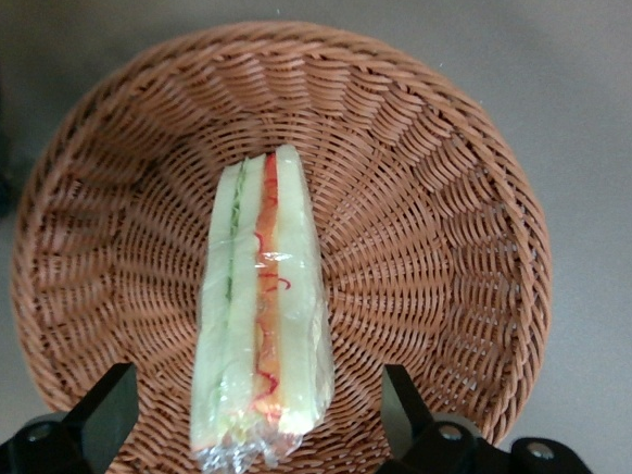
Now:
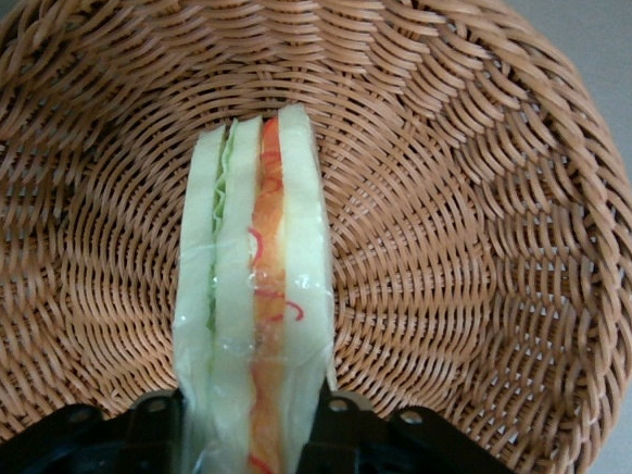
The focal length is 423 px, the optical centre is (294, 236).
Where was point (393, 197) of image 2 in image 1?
[369, 205]
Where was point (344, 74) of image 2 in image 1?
[327, 117]
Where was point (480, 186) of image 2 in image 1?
[434, 194]
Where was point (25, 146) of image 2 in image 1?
[94, 182]
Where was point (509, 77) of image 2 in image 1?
[440, 117]
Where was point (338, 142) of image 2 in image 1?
[325, 167]
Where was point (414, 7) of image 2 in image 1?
[370, 73]
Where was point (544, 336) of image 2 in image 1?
[489, 304]
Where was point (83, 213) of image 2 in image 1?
[132, 231]
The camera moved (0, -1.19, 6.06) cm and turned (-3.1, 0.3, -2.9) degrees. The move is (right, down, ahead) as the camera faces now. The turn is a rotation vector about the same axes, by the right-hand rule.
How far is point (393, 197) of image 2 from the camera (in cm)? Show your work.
In image 1: (369, 205)
Lens distortion: small
Corrected for the turn = (369, 205) rotated by (3.1, -0.3, 2.9) degrees = (369, 186)
Parallax in x = 369 - 393 = -24 px
Pixels from centre = 369 - 294 = 75 px
Depth = (focal length * move right - pixels from centre * move ahead) / parallax = (423 * 0 - 75 * 6.06) / (-24) = (0 - 454.5) / (-24) = -454.5 / (-24) = 18.9 cm
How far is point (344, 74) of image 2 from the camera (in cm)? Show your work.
In image 1: (327, 117)
Lens distortion: small
Corrected for the turn = (327, 117) rotated by (3.1, -0.3, 2.9) degrees = (332, 94)
Parallax in y = 94 - 74 = 20 px
Pixels from centre = 94 - 236 = -142 px
Depth = (focal length * move down - pixels from centre * move ahead) / parallax = (423 * (-1.19) - (-142) * 6.06) / 20 = (-503.37 - (-860.52)) / 20 = 357.15 / 20 = 17.9 cm
